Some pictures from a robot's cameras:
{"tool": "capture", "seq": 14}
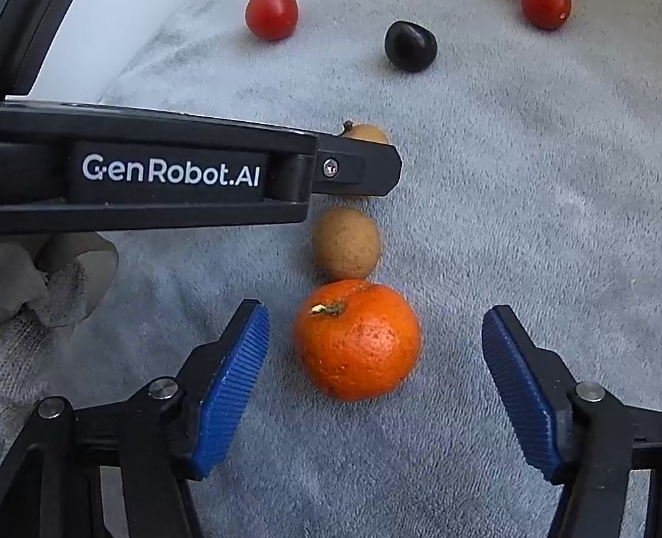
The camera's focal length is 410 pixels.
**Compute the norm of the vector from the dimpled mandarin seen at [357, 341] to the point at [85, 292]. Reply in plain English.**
The 3D distance between the dimpled mandarin seen at [357, 341] and the point at [85, 292] comes to 3.3 in.

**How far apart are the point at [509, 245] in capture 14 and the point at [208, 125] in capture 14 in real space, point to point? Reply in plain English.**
The real-world distance between the point at [509, 245] in capture 14 and the point at [208, 125] in capture 14 is approximately 4.4 in.

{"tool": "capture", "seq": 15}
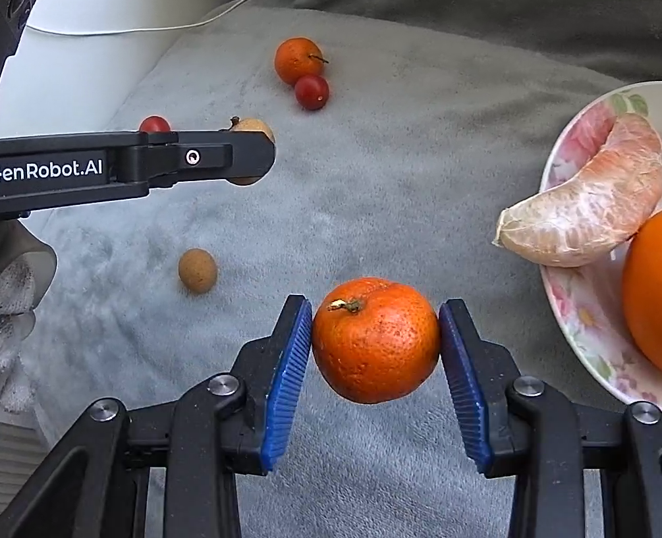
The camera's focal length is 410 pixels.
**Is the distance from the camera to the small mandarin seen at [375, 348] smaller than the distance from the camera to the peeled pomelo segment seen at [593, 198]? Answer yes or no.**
Yes.

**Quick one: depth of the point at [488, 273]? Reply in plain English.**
From the lens, the point at [488, 273] is about 7.5 in away.

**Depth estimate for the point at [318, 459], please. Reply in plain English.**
The depth at the point at [318, 459] is 7.3 in.

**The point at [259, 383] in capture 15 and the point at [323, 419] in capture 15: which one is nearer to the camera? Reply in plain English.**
Weighing the point at [259, 383] in capture 15 against the point at [323, 419] in capture 15 for camera distance, the nearer is the point at [259, 383] in capture 15.

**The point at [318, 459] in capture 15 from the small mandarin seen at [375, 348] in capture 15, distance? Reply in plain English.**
The Euclidean distance from the point at [318, 459] in capture 15 to the small mandarin seen at [375, 348] in capture 15 measures 4.3 in.

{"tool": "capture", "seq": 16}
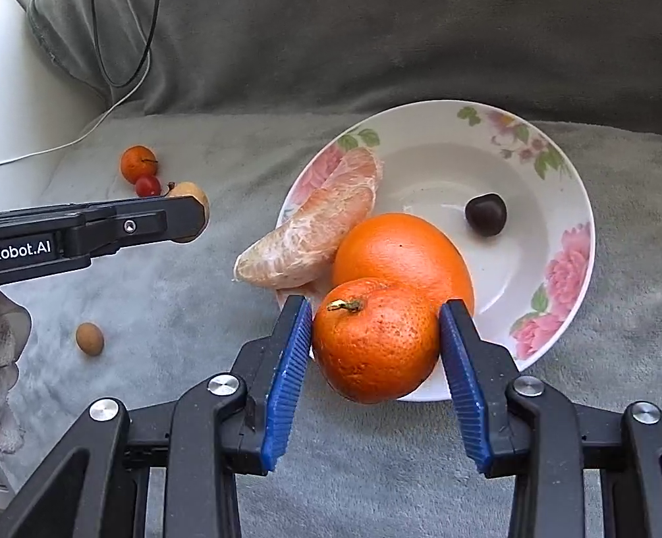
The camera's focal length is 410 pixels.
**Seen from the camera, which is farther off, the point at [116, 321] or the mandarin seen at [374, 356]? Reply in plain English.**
When the point at [116, 321] and the mandarin seen at [374, 356] are compared by camera distance, the farther is the point at [116, 321].

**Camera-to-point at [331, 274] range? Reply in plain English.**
The camera is separated from the point at [331, 274] by 7.9 in.

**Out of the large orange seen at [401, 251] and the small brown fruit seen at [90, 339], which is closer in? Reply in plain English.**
Looking at the large orange seen at [401, 251] and the small brown fruit seen at [90, 339], what sits nearer the lens is the large orange.

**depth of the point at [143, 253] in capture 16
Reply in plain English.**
The camera is separated from the point at [143, 253] in capture 16 by 12.6 in.

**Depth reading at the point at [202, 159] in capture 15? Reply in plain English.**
From the lens, the point at [202, 159] in capture 15 is about 5.2 in away.

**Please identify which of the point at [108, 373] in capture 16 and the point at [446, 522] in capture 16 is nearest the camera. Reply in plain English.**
Between the point at [108, 373] in capture 16 and the point at [446, 522] in capture 16, the one closer to the camera is the point at [446, 522] in capture 16.

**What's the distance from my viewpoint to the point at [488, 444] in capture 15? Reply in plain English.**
The depth at the point at [488, 444] in capture 15 is 2.7 in.

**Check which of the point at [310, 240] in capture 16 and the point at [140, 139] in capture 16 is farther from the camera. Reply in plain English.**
Of the point at [310, 240] in capture 16 and the point at [140, 139] in capture 16, the one farther from the camera is the point at [140, 139] in capture 16.

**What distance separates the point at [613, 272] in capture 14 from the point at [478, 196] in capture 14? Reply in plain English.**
The point at [613, 272] in capture 14 and the point at [478, 196] in capture 14 sit about 2.3 in from each other.

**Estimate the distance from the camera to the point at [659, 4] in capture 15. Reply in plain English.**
The point at [659, 4] in capture 15 sits 5.6 in from the camera.

